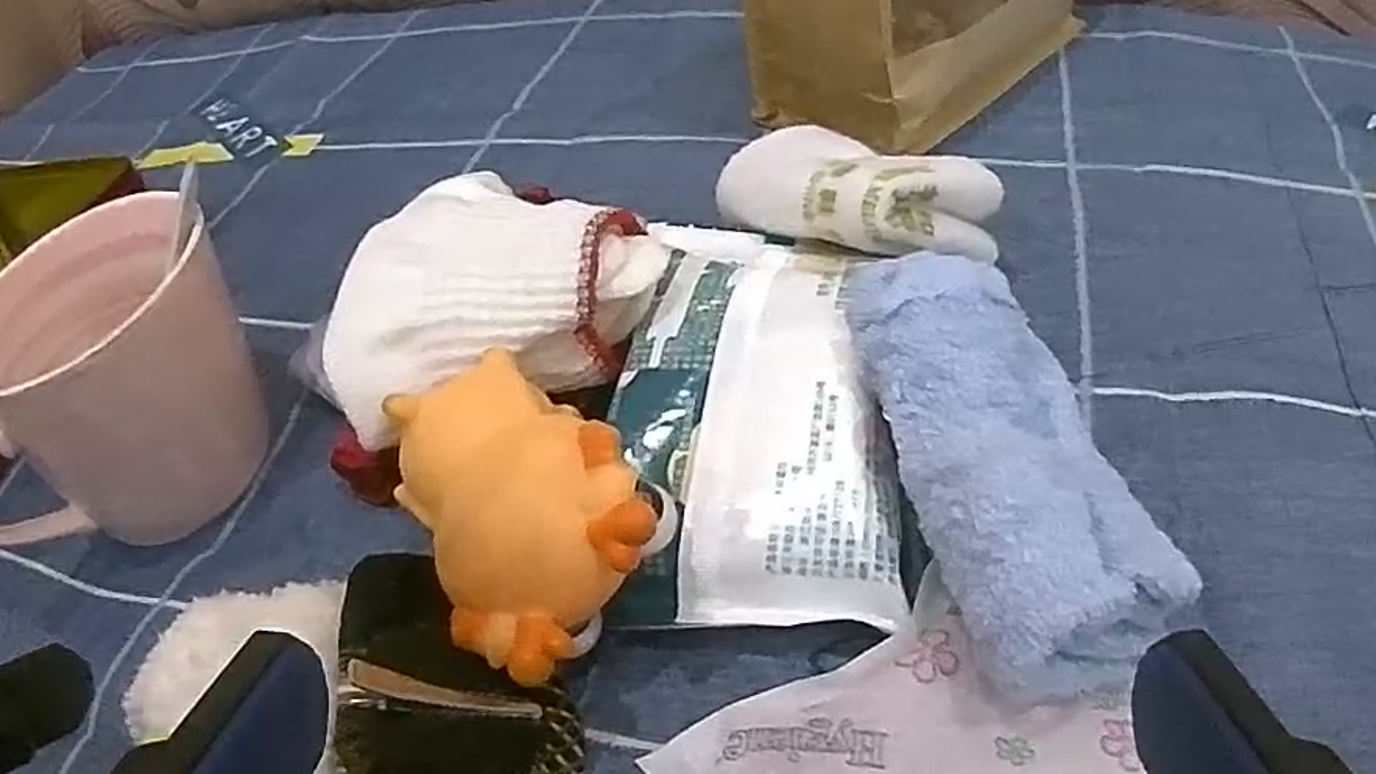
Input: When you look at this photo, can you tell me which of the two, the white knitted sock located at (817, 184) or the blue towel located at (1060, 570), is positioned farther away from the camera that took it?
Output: As for the white knitted sock located at (817, 184) and the blue towel located at (1060, 570), the farther away is the white knitted sock.
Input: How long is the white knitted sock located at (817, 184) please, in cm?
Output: The longest visible dimension of the white knitted sock located at (817, 184) is 8.4 centimetres.
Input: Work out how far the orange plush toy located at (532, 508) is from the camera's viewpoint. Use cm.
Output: The estimated depth of the orange plush toy located at (532, 508) from the camera is 18.8 centimetres.
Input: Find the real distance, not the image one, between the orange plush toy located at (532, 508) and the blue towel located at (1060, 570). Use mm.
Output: A string stretched from the orange plush toy located at (532, 508) to the blue towel located at (1060, 570) would measure 103 millimetres.
